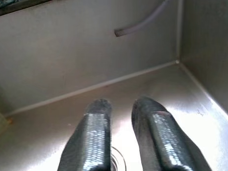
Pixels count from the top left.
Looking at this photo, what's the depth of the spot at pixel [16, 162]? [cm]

37.8cm

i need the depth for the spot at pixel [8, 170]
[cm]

36.9cm

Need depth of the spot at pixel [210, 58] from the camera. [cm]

36.4cm

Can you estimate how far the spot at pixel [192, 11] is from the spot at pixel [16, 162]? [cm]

45.5cm

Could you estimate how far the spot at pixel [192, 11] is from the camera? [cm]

37.3cm

